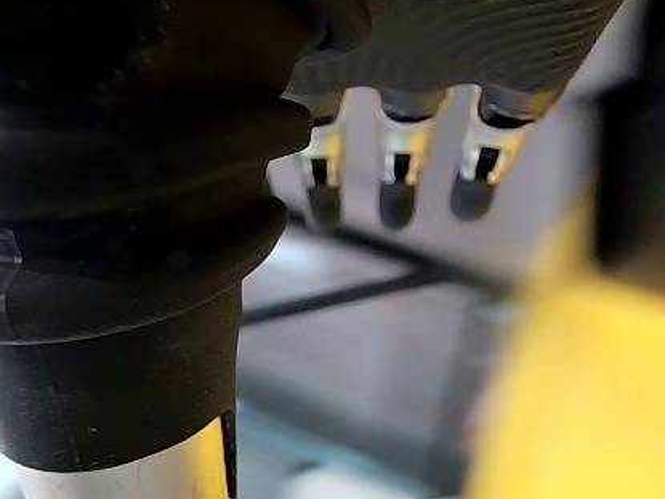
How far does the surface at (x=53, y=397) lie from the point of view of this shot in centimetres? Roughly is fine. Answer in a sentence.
Relative to the camera, the surface at (x=53, y=397) sits at a depth of 6 centimeters.
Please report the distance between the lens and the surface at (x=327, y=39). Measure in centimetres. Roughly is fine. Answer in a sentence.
Measured from the camera, the surface at (x=327, y=39) is 7 centimeters away.
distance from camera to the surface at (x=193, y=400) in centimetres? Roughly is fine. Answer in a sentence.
The surface at (x=193, y=400) is at a depth of 7 centimeters.
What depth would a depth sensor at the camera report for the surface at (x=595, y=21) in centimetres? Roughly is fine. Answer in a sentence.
The surface at (x=595, y=21) appears at a camera distance of 8 centimeters.
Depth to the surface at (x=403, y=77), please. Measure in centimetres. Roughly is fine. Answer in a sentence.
The estimated depth of the surface at (x=403, y=77) from the camera is 9 centimeters.
